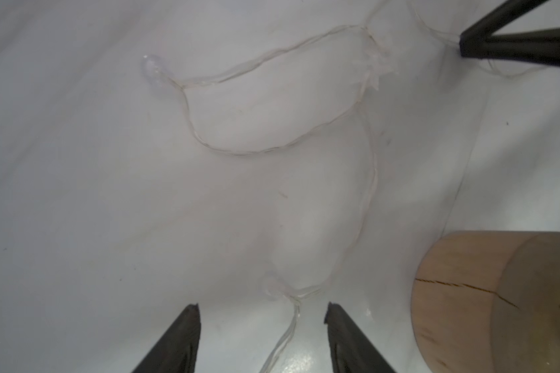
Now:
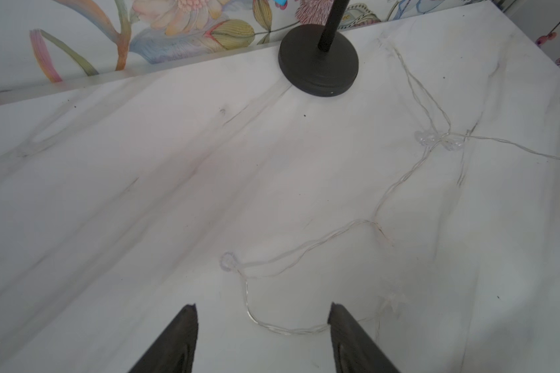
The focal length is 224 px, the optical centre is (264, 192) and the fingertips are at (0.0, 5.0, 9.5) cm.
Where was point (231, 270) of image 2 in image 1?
[159, 79]
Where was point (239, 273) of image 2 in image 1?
[172, 83]
